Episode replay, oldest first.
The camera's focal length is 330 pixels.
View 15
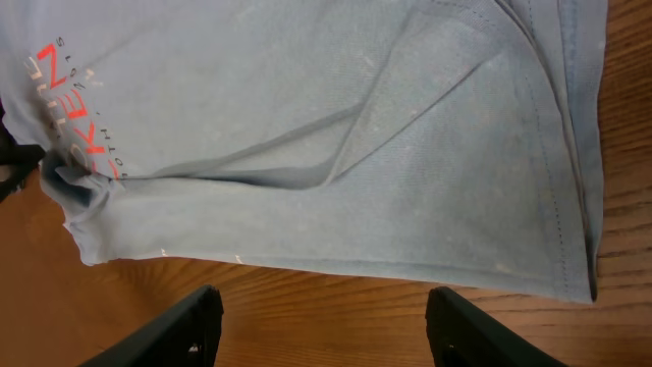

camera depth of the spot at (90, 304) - 74.8 cm.
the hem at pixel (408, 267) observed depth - 22.0 cm.
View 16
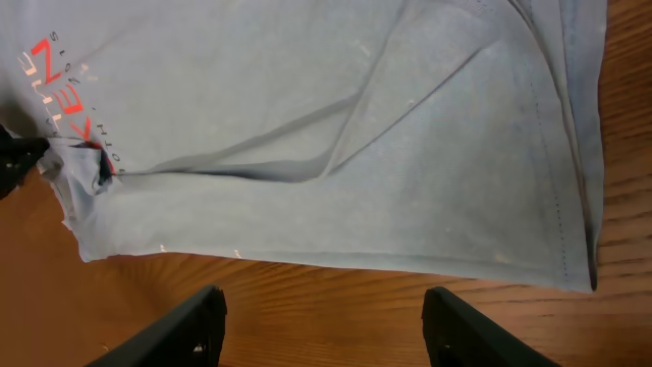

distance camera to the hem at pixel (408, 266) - 22.0 cm.
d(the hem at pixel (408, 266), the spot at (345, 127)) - 10.1 cm.
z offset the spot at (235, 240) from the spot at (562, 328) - 13.5 cm.
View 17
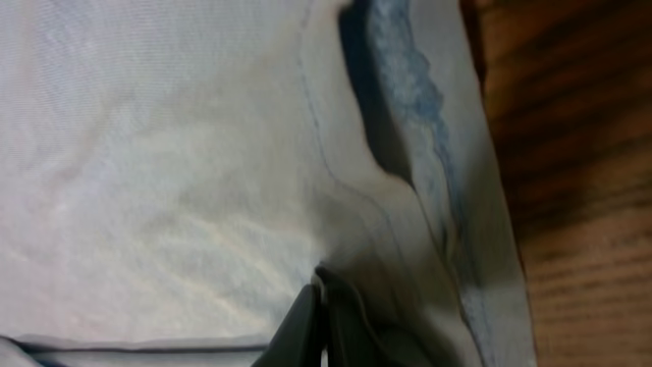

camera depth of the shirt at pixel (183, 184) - 10.4 cm.
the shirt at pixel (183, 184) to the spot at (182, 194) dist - 0.4 cm.
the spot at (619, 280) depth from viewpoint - 6.9 cm.
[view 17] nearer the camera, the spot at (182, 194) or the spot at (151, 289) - The spot at (182, 194).
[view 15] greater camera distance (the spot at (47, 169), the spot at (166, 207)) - The spot at (47, 169).
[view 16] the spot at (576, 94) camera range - 13.6 cm.
